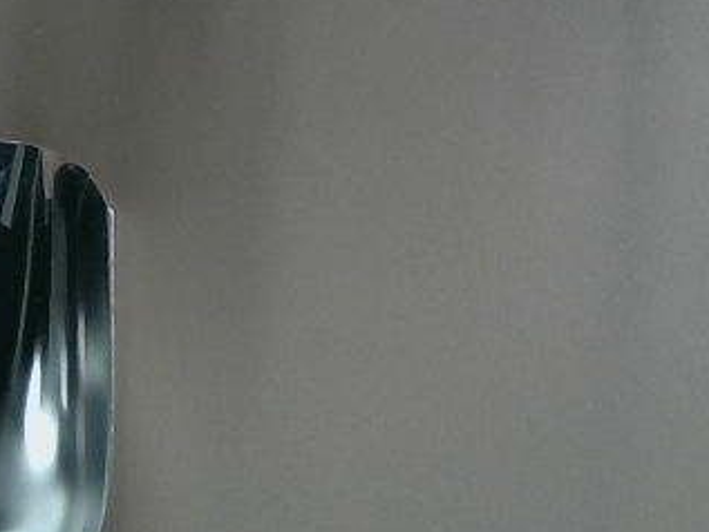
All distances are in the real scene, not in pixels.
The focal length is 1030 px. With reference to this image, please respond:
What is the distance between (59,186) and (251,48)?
0.237 feet

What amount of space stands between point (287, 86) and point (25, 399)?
0.399ft

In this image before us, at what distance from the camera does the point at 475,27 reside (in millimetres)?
319

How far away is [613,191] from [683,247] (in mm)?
28

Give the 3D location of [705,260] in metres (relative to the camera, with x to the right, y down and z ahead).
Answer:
(0.110, -0.002, 0.333)

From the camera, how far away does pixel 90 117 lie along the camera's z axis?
0.313m

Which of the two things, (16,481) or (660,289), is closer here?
(16,481)

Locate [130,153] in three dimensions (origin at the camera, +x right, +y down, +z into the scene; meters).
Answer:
(-0.069, -0.035, 0.316)

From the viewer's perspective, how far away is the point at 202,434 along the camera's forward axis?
0.328m

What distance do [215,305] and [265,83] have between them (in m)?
0.071

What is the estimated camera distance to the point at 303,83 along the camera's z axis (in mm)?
317

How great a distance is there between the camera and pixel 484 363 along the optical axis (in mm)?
332

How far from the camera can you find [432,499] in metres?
0.336

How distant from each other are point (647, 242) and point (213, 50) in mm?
149

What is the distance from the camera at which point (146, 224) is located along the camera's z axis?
1.046ft

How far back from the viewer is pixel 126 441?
12.88 inches

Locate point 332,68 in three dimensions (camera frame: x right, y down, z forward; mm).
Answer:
(-7, -61, 317)

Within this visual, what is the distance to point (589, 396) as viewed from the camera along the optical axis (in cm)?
33.6

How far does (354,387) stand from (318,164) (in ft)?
0.234

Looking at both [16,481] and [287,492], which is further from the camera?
[287,492]

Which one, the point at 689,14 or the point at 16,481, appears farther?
the point at 689,14
